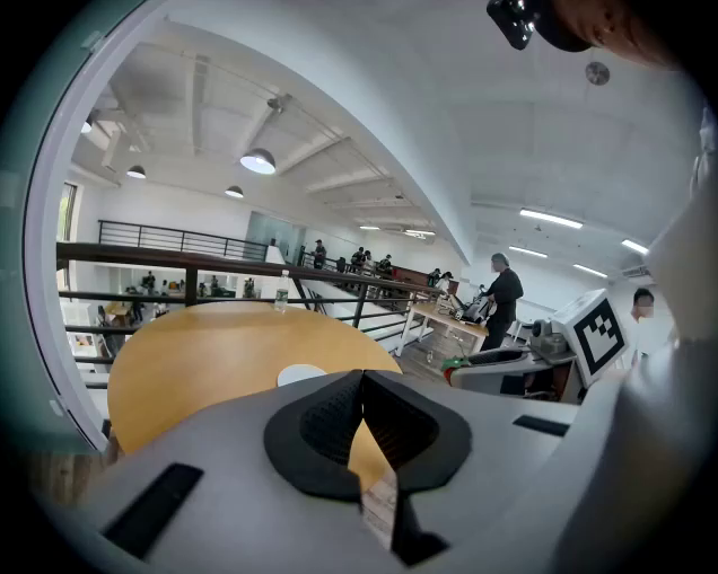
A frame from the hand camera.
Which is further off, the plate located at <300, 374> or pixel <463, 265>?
Pixel <463, 265>.
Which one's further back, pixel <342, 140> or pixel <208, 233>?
Pixel <208, 233>.
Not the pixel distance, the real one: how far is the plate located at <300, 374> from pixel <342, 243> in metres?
Approximately 7.39 m.
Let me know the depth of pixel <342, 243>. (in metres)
Approximately 7.48 m.
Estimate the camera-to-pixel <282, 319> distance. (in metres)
Approximately 0.83 m.
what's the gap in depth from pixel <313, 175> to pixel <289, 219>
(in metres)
Approximately 1.22 m.
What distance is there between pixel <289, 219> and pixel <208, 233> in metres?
Approximately 3.12 m.
